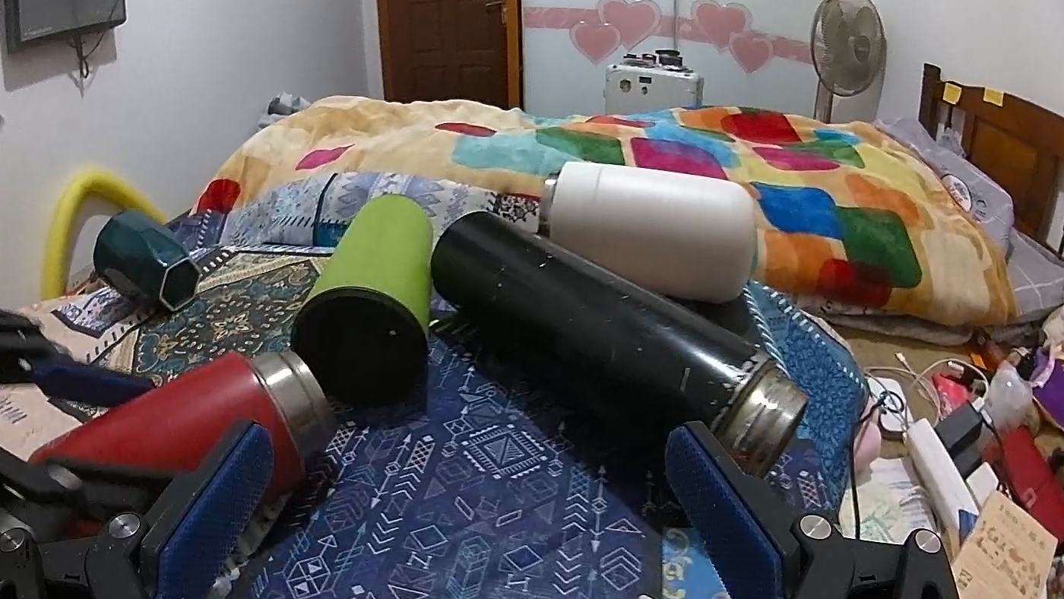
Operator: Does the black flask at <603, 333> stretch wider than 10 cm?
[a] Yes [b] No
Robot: [b] No
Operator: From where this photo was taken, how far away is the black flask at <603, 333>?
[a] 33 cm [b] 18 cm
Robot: [b] 18 cm
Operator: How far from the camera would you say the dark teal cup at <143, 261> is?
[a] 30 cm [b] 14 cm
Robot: [a] 30 cm
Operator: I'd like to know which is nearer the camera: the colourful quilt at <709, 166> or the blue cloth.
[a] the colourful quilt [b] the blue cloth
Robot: [b] the blue cloth
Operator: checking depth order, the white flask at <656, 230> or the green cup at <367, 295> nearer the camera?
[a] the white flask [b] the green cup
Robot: [b] the green cup
